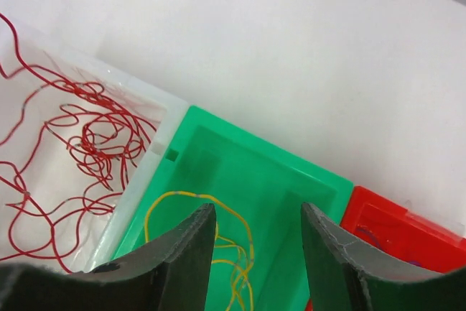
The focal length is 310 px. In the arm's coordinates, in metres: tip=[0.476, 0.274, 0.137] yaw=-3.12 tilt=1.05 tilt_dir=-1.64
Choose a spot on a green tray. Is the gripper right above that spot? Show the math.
Green tray: pixel (211, 165)
Going straight down, the gripper lands at: (235, 214)
Offset right in the picture ≈ -0.021 m
Offset up in the picture ≈ 0.040 m
Picture right, in the arm's axes = (cos(yaw), sin(yaw)) = (cos(-3.12), sin(-3.12)) = (-1.000, -0.022)
Picture up, in the arm's axes = (-sin(yaw), cos(yaw)) = (0.022, -1.000)
Move = offset right × picture right + offset up × picture up = -0.021 × (-1.000, -0.022) + 0.040 × (0.022, -1.000) = (0.022, -0.040) m
New position = tip + move = (0.476, 0.274) + (0.022, -0.040) = (0.498, 0.234) m
Distance to move = √(0.022² + (-0.040)²) = 0.046 m
Lined up (within 0.02 m)? 0.046 ≥ 0.02, so no
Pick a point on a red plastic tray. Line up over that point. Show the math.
Red plastic tray: pixel (408, 236)
Going straight down, the gripper lands at: (235, 214)
Offset right in the picture ≈ 0.122 m
Offset up in the picture ≈ -0.018 m
Picture right, in the arm's axes = (cos(yaw), sin(yaw)) = (cos(-3.12), sin(-3.12)) = (-1.000, -0.022)
Picture up, in the arm's axes = (-sin(yaw), cos(yaw)) = (0.022, -1.000)
Move = offset right × picture right + offset up × picture up = 0.122 × (-1.000, -0.022) + (-0.018) × (0.022, -1.000) = (-0.122, 0.015) m
New position = tip + move = (0.476, 0.274) + (-0.122, 0.015) = (0.354, 0.289) m
Distance to move = √((-0.122)² + 0.015²) = 0.123 m
Lined up before moving (within 0.02 m)? 0.123 ≥ 0.02, so no
